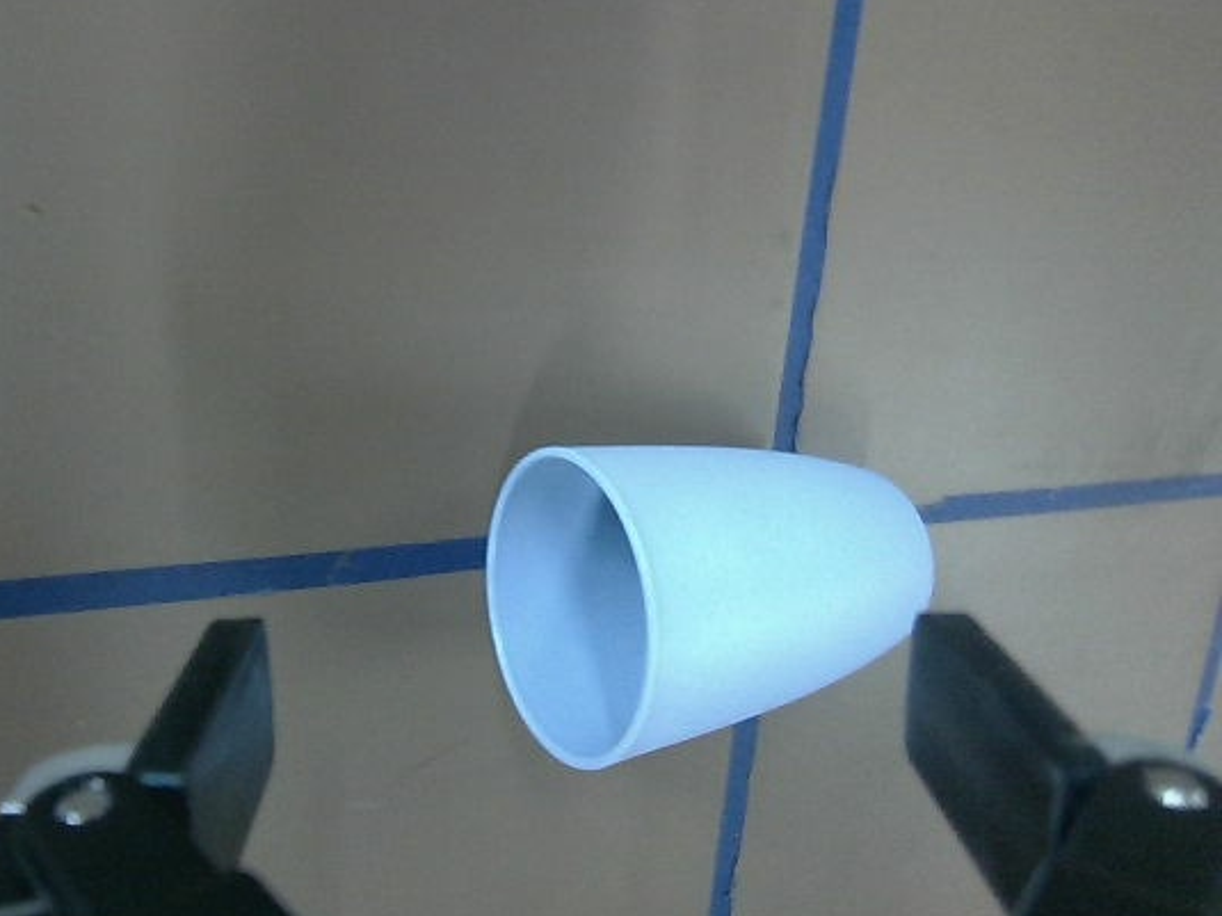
The object referred to as the small pale lavender-blue plastic cup seen at (681, 590) is roughly 0.12 m long.
Width-wise, the small pale lavender-blue plastic cup seen at (681, 590) comes in at 0.07 m.
